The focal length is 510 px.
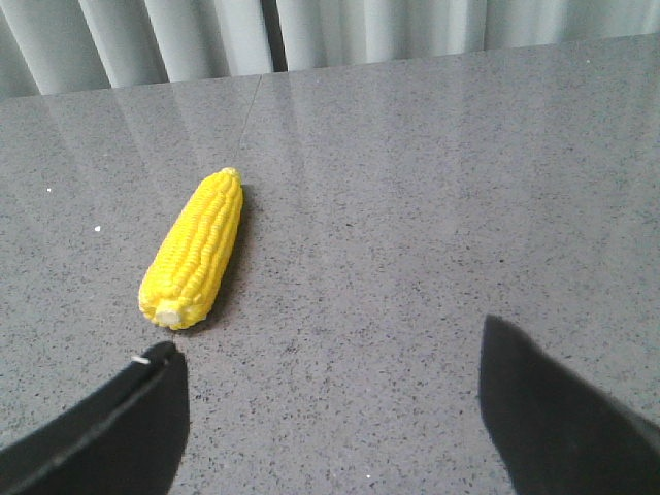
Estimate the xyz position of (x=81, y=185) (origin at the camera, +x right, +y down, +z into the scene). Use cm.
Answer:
(-25.3, -5.2, 52.9)

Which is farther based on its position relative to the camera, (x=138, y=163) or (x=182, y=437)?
(x=138, y=163)

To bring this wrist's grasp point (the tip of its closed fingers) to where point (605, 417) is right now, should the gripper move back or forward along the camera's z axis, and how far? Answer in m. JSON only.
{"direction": "back", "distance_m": 0.039}

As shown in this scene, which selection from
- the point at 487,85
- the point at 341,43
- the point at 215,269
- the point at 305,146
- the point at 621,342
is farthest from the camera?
the point at 341,43

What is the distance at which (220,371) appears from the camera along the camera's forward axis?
328mm

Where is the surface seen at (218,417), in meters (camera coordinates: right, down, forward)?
(-0.064, 0.108, 0.303)

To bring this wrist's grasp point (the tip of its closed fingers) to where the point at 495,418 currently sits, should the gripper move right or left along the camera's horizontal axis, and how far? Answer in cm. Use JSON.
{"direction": "right", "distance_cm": 3.3}

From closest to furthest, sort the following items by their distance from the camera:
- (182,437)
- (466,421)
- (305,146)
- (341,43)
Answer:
1. (182,437)
2. (466,421)
3. (305,146)
4. (341,43)

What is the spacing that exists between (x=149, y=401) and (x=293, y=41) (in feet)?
2.198

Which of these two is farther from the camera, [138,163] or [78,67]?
[78,67]

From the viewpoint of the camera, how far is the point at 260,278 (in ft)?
1.283

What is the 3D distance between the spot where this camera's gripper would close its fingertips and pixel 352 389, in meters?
0.200

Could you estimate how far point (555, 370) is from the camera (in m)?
0.093

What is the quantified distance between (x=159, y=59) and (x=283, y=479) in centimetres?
64.4

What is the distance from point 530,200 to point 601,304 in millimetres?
119

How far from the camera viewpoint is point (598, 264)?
0.363 metres

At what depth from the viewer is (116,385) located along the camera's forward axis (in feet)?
0.303

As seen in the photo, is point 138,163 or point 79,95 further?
point 79,95

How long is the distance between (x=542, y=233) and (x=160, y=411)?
35.8 centimetres

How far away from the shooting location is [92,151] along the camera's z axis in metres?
0.588

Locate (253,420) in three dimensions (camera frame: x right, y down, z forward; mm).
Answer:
(-43, 108, 299)

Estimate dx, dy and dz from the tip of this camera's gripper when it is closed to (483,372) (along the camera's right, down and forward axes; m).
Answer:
(0.033, 0.000, 0.002)

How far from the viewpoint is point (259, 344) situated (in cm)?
34.1

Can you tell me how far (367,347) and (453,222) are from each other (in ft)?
0.471

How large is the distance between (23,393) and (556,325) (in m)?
0.346

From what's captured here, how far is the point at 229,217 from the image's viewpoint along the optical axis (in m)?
0.402

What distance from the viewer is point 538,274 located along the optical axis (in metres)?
0.361
